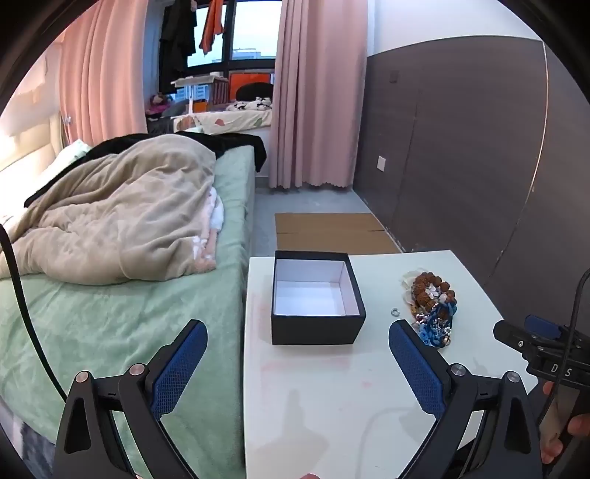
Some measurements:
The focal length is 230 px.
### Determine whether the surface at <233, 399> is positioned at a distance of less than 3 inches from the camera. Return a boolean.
false

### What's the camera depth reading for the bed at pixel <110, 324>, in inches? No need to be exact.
9 inches

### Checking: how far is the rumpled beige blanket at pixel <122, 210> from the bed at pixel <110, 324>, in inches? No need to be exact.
11 inches

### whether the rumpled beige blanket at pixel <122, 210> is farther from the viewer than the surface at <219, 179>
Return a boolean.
false

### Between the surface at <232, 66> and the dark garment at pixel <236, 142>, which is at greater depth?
the surface at <232, 66>

